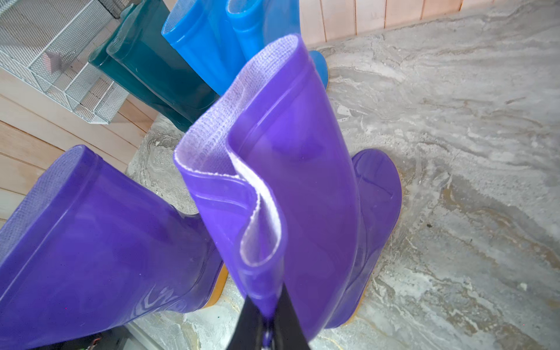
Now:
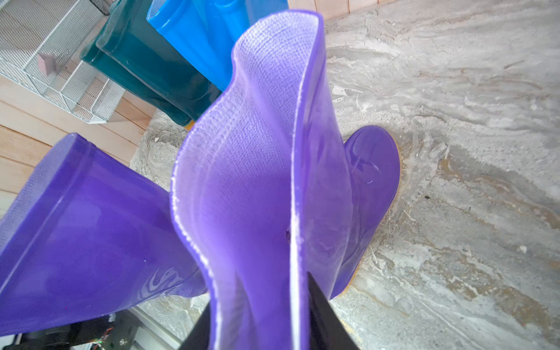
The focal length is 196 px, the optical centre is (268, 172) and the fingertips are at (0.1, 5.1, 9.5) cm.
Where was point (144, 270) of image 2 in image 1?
[141, 287]
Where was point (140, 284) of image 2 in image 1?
[135, 301]
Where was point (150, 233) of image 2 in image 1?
[150, 247]
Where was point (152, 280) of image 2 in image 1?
[148, 297]
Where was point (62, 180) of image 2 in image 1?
[68, 192]
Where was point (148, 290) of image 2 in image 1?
[142, 307]
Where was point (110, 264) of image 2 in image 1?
[108, 280]
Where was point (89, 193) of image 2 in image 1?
[93, 206]
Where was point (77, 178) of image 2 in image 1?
[83, 191]
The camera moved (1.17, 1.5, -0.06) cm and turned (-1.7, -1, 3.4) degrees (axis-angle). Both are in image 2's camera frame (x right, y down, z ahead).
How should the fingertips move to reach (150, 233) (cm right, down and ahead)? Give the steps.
Same point in image 1: (150, 247)
Lens distortion: small
Without the rotation = (150, 247) rotated by (1.7, 1, -3.4) degrees = (160, 246)
Parallax in y = 246 − 233 = 13 px
Pixels from centre = 246 − 172 = 74 px
Depth = (focal length × move down − pixels from centre × move ahead) ÷ parallax = (196 × 1.5 − 74 × (-0.06)) ÷ 13 = (294 − (-4.44)) ÷ 13 = 298.44 ÷ 13 = 23.0 cm
Right of the camera ≈ -13.9 cm
Down from the camera ≈ 6.6 cm
From the fingertips = (right, down, depth) − fingertips = (-13.9, 6.6, 23.0) − (0.1, 5.1, 9.5) = (-14.0, 1.5, 13.5) cm
Would closing now pinch that exact spot? no
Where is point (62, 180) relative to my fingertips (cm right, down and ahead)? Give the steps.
Same point in image 1: (68, 192)
Lens distortion: small
Without the rotation = (68, 192) rotated by (1.7, 1, -3.4) degrees = (77, 197)
Parallax in y = 197 − 180 = 17 px
Pixels from centre = 197 − 172 = 25 px
Depth = (focal length × move down − pixels from centre × move ahead) ÷ parallax = (196 × 1.5 − 25 × (-0.06)) ÷ 17 = (294 − (-1.5)) ÷ 17 = 295.5 ÷ 17 = 17.4 cm
Right of the camera = (x − centre x) × depth ÷ focal length = (62 − 268) × 17.4 ÷ 196 = -18.3 cm
Down from the camera = (y − centre y) × depth ÷ focal length = (180 − 172) × 17.4 ÷ 196 = 0.7 cm
From the fingertips = (right, down, depth) − fingertips = (-18.3, 0.7, 17.4) − (0.1, 5.1, 9.5) = (-18.4, -4.4, 7.9) cm
Would closing now pinch that exact spot? no
